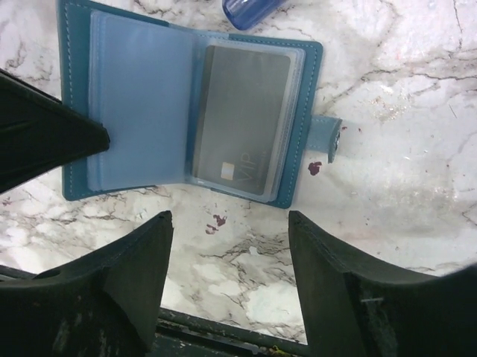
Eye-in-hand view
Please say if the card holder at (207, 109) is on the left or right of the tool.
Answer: Left
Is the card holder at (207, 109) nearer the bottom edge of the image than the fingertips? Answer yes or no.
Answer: No
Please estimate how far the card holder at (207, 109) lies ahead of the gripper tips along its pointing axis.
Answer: 0.074 metres
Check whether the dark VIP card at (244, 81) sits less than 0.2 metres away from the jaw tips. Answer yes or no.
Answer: Yes
